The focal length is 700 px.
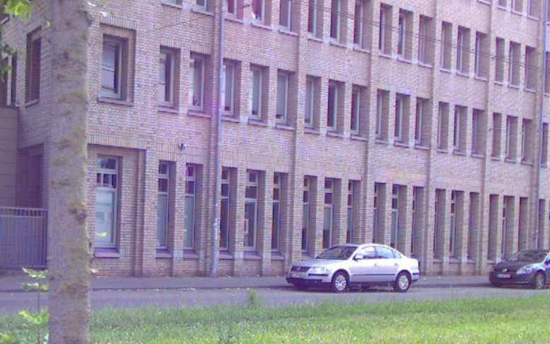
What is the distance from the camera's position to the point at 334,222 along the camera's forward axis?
90.2 ft

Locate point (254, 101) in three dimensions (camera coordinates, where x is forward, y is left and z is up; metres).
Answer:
(25.47, 0.82, 2.41)

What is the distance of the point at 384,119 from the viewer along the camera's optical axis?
2940 centimetres

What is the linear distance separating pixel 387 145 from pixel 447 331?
19.3m

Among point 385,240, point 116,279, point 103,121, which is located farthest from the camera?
point 385,240

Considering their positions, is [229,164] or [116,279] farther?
[229,164]

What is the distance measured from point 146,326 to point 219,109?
1537cm

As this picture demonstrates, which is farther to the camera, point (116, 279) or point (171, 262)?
point (171, 262)

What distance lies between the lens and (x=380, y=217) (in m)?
29.2

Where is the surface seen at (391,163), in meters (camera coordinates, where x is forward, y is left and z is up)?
(29.59, -4.57, 0.27)

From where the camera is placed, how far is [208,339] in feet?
27.9

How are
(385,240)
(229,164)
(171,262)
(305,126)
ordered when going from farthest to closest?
(385,240) → (305,126) → (229,164) → (171,262)

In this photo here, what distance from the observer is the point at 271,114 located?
1007 inches

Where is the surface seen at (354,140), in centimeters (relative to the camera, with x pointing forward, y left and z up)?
(2825, -296, 114)

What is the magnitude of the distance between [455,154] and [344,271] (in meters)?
13.1

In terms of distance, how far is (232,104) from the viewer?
24.5 m

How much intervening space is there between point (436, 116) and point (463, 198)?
368 cm

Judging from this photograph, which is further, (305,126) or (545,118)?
(545,118)

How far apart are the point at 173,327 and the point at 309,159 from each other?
59.8 feet

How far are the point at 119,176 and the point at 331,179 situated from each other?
9.38 metres

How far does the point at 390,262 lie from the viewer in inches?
879

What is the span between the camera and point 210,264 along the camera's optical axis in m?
23.1

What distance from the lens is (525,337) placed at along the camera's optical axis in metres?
10.6
